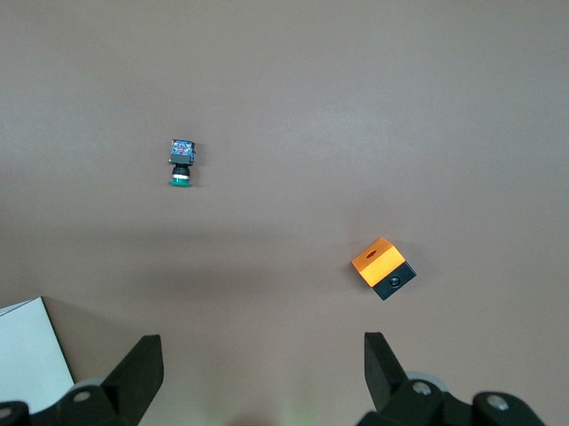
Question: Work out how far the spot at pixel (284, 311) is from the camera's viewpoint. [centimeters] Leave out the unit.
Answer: 64.7

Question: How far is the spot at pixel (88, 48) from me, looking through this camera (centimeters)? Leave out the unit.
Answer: 58.9

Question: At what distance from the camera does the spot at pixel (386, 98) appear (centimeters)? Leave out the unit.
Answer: 59.5

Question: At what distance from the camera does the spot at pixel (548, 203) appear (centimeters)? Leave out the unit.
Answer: 61.5

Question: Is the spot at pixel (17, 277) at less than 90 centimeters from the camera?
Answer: yep

